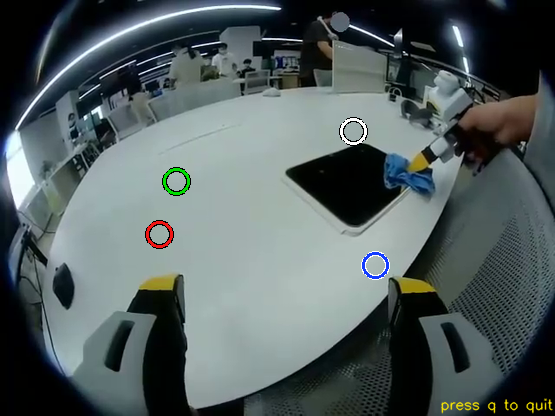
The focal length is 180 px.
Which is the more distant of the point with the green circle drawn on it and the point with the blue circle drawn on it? The point with the green circle drawn on it
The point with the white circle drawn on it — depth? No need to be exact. 48 cm
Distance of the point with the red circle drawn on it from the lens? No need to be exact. 24 cm
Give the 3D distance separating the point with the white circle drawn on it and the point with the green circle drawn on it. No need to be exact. 48 cm
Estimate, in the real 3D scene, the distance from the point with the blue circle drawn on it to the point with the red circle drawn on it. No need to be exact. 31 cm
